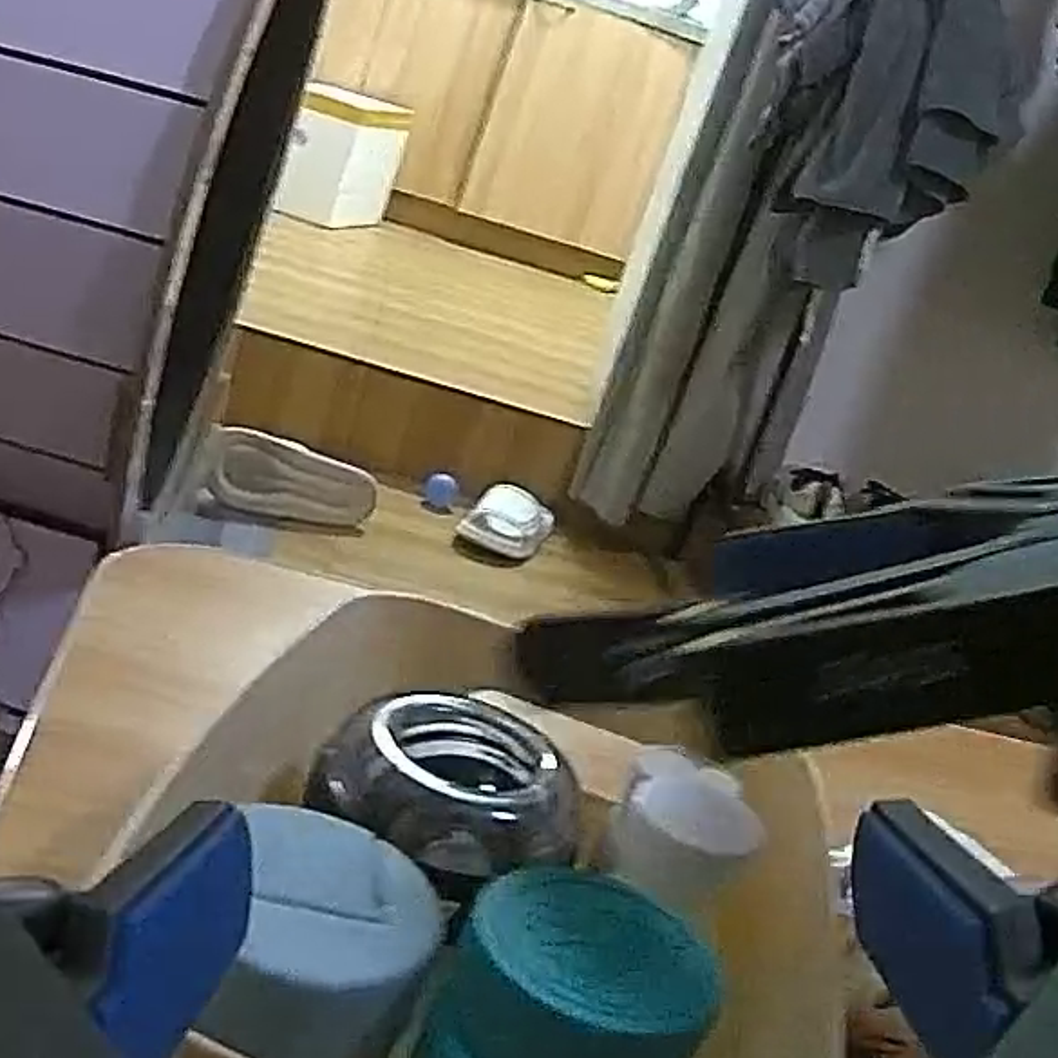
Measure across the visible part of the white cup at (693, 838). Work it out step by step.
True size ≈ 3.1 cm
Edge pixels: (623, 797), (741, 867)
Size in pixels = sqrt((741 - 623)^2 + (867 - 797)^2) = 137 px
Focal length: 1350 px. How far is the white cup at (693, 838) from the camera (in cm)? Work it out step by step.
Depth = focal length * true size / size in pixels = 1350 * 3.1 / 137 = 30.5 cm
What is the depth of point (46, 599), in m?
1.203
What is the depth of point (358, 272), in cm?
285.9
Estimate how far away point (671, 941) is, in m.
0.218
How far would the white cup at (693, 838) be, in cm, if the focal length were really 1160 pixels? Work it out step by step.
Depth = focal length * true size / size in pixels = 1160 * 3.1 / 137 = 26.2 cm
